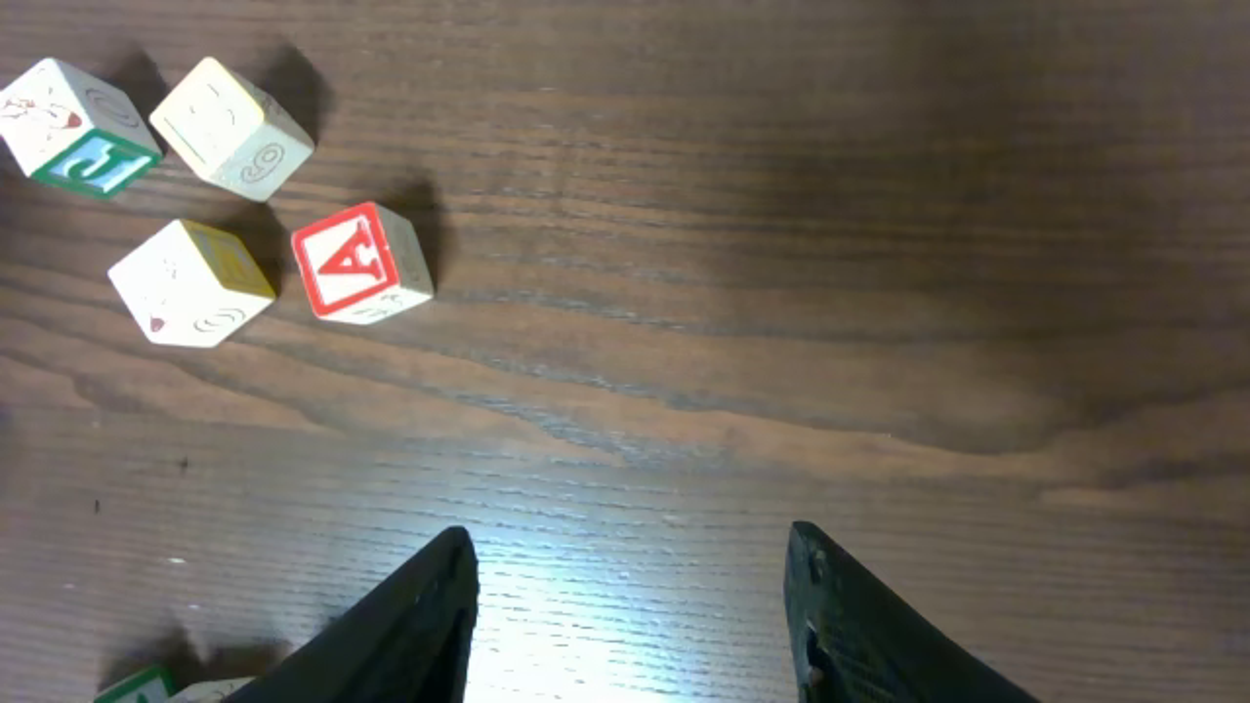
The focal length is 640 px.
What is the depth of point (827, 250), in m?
0.214
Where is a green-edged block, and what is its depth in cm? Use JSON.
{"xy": [98, 166], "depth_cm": 22.3}
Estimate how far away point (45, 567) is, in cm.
23.6
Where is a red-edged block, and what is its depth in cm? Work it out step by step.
Pixel: (358, 250)
Opposite edges: (344, 212), (379, 319)
Size in pixels = sqrt((379 - 344)^2 + (319 - 212)^2) = 113 px
Real size ≈ 3.7 cm
Depth = focal length * real size / size in pixels = 640 * 3.7 / 113 = 21.0 cm
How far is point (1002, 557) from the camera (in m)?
0.205
